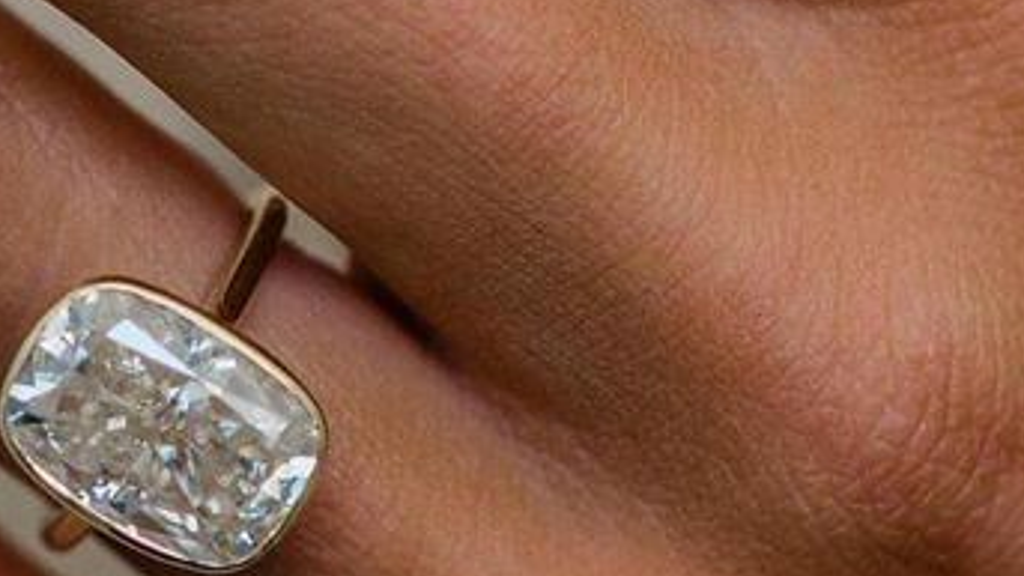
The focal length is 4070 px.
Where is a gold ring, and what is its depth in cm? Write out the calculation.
Position in the image: (165, 416)
Edge pixels: (40, 317), (294, 520)
Span in pixels = √((294 - 40)² + (520 - 317)²) = 325 px
Physical span ≈ 1.5 cm
Distance = focal length · physical span / span in pixels = 4070 · 1.5 / 325 = 18.8 cm
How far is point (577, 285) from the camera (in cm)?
18.8
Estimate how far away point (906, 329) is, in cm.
19.0
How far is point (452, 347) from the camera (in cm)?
19.5
